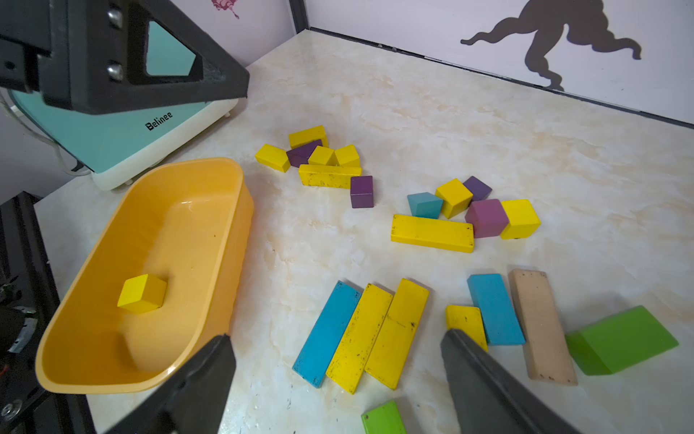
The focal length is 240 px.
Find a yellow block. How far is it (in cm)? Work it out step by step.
Location: (350, 357)
Endpoints: (344, 332), (374, 344)
Size in pixels = √((374 − 344)² + (344 − 332)²) = 32 px
Actual size ≈ 2.9 cm
Depth = focal length × actual size ÷ size in pixels = 240 × 2.9 ÷ 32 = 21.8 cm
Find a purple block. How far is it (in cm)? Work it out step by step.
Location: (485, 214)
Endpoints: (483, 200), (489, 236)
Size in pixels = √((489 − 483)² + (236 − 200)²) = 36 px
Actual size ≈ 3.9 cm
Depth = focal length × actual size ÷ size in pixels = 240 × 3.9 ÷ 36 = 26.0 cm
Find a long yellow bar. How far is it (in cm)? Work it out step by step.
Location: (442, 234)
Endpoints: (391, 227), (473, 238)
Size in pixels = √((473 − 391)² + (238 − 227)²) = 83 px
Actual size ≈ 9.1 cm
Depth = focal length × actual size ÷ size in pixels = 240 × 9.1 ÷ 83 = 26.3 cm
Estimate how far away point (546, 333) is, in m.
0.215
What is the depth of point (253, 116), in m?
0.486
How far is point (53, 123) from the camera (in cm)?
33.6
